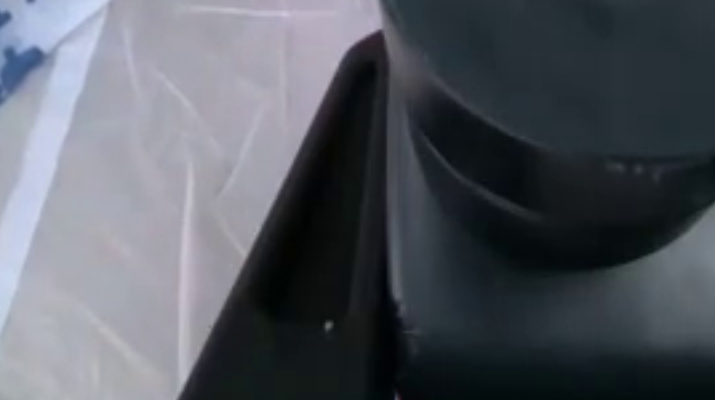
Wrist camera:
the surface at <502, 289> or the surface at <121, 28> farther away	the surface at <121, 28>
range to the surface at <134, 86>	220 mm
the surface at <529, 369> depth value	81 mm
